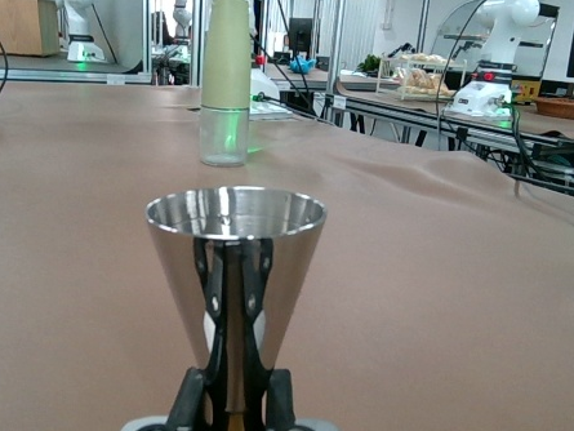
Query: Along the viewing direction, how far away is the jigger seen at (236, 269), in centimeters? No need to be exact. Write numbers in words.
Result: Eleven centimetres
Query: Depth-wise, which is further back, the surface at (93, 253) or the surface at (410, 195)?
Result: The surface at (410, 195)
Query: Estimate the camera's range to the surface at (474, 416). (in centimeters) No need to be exact. Write numbers in words.
Result: Twenty-six centimetres
Query: Between the surface at (85, 275) and the surface at (368, 96), what's closest to the camera?
Result: The surface at (85, 275)
Query: Guess how far the surface at (538, 109) is from the lens. (in centimeters) No need to be exact. Write numbers in words.
Result: Two hundred centimetres
Query: Find the depth of the surface at (265, 325). (in centimeters) No need to be exact. Write numbers in words.
Result: Twelve centimetres
Query: Quick check: how far is the jigger seen at (236, 269) from the surface at (474, 416), in centimeters? No need to be exact. Write numbers in words.
Result: Twenty-one centimetres
